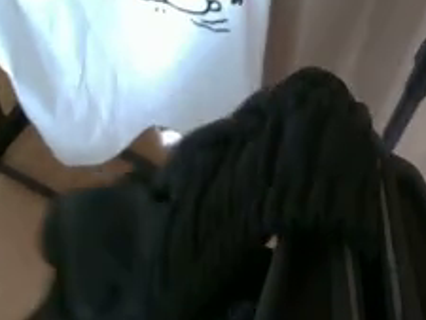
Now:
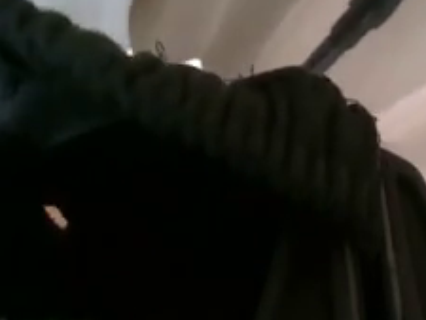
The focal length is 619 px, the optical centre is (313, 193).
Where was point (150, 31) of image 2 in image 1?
hidden
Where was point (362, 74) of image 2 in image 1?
out of view
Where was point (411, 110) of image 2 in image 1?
out of view
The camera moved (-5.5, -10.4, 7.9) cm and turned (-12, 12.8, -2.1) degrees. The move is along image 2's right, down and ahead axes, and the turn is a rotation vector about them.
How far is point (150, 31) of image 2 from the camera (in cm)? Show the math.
Match in image 1: hidden, so can't triangulate
Estimated depth ≈ 107.5 cm
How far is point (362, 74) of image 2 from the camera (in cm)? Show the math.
Match in image 1: out of view, so can't triangulate
Estimated depth ≈ 101.9 cm
